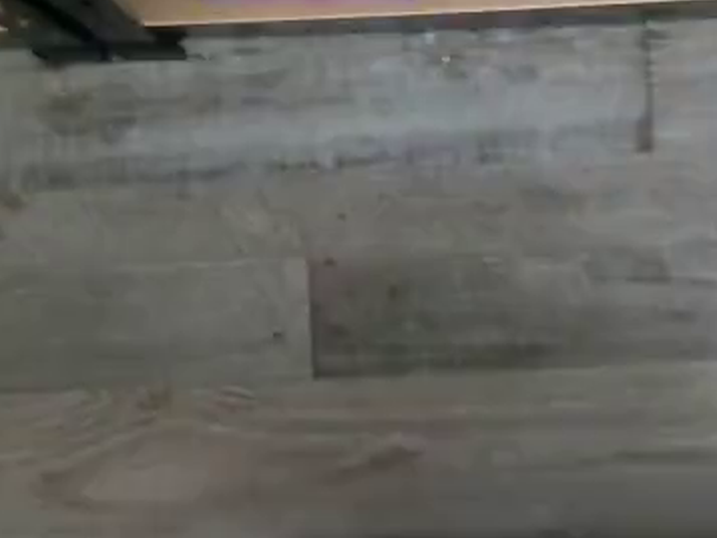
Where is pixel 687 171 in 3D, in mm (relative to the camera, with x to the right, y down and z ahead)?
(222, -66, 807)

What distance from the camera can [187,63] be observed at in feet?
2.863

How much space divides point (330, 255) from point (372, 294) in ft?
0.131

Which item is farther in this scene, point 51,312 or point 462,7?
point 51,312

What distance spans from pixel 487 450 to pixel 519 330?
0.085m

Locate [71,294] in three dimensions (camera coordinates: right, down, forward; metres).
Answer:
(-0.201, 0.018, 0.872)

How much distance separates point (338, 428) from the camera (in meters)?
0.831

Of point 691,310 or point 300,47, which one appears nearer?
point 691,310

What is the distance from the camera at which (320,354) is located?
2.748 feet

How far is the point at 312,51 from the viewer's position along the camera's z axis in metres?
0.859

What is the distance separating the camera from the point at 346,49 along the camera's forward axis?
2.803 feet

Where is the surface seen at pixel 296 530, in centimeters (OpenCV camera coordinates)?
(-4.3, 18.0, 82.9)

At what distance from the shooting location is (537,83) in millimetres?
830

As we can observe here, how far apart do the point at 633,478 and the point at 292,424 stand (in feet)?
0.775

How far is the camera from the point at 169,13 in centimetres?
79.9

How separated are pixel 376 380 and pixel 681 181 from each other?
0.811 feet

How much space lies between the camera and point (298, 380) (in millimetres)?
839

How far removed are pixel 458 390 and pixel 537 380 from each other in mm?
54

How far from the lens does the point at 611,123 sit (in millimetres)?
818

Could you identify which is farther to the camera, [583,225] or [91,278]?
[91,278]

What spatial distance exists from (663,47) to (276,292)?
313mm
